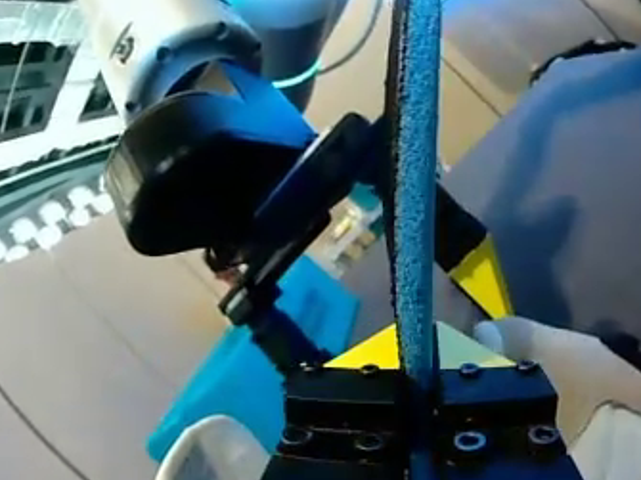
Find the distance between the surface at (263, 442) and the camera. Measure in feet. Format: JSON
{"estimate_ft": 1.5}

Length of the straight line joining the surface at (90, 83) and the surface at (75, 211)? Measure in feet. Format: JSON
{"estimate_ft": 6.1}

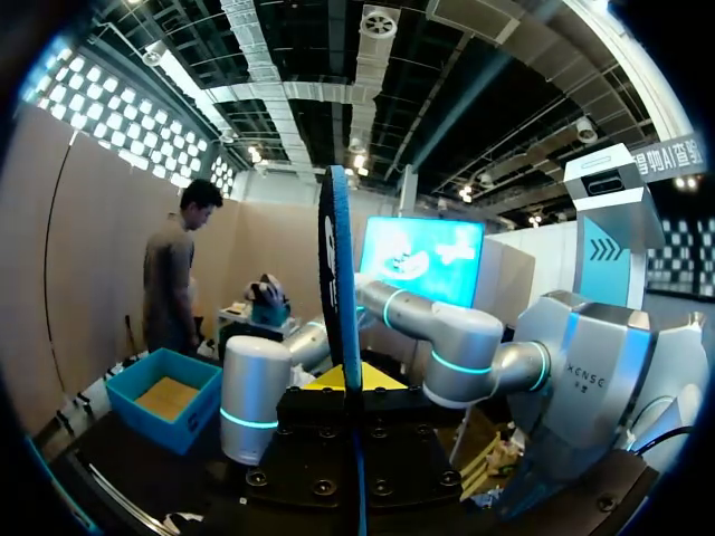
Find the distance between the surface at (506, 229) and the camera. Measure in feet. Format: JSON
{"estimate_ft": 22.0}

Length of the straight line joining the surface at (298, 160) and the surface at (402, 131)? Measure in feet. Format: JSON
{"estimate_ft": 10.3}

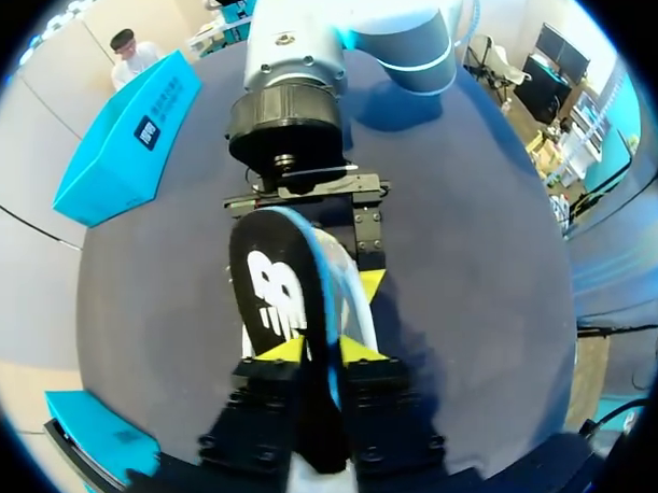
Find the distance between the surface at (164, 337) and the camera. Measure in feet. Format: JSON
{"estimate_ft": 0.7}

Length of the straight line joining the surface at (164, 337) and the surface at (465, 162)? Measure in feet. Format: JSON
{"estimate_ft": 1.5}

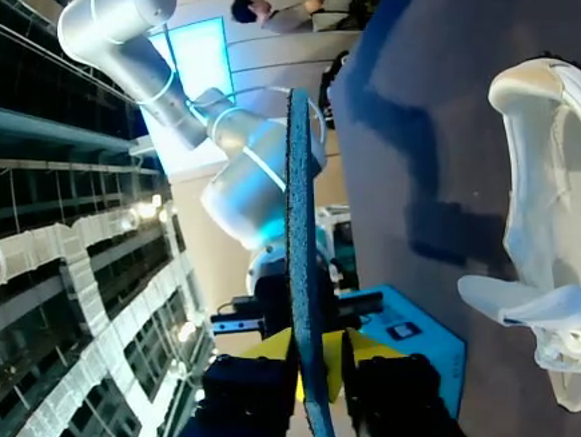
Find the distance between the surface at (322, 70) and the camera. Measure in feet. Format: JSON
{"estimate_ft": 6.7}

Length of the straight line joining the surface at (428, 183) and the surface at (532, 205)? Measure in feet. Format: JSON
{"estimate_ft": 1.0}

